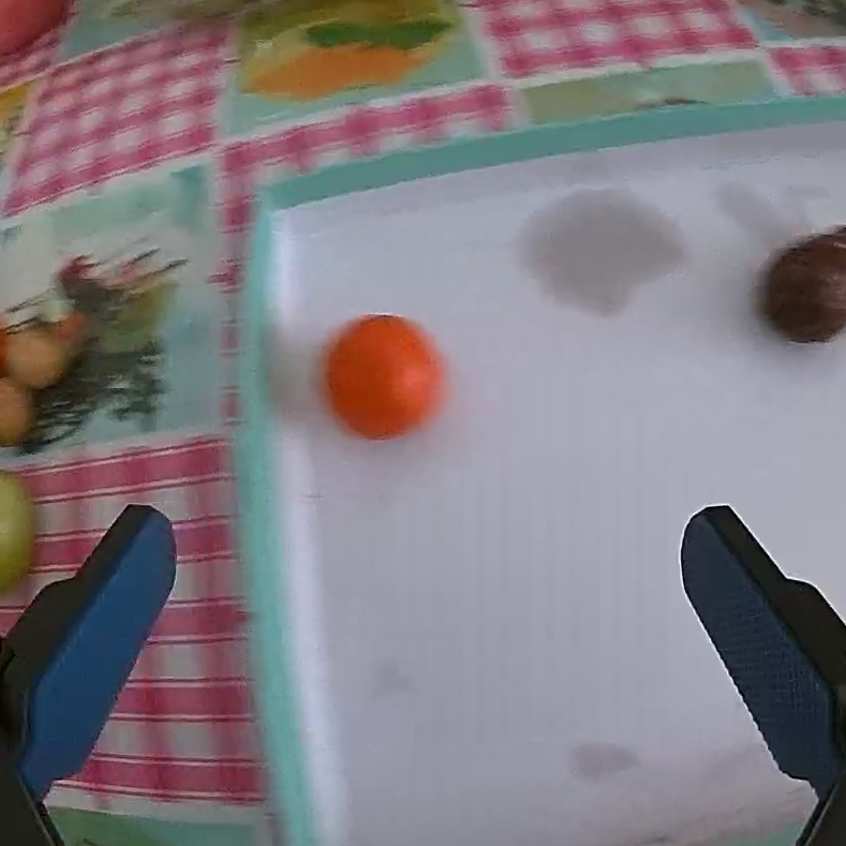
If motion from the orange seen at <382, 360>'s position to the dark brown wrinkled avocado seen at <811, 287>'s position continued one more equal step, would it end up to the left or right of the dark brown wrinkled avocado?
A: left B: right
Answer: B
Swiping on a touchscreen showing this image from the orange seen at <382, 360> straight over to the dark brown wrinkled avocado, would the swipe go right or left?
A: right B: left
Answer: A
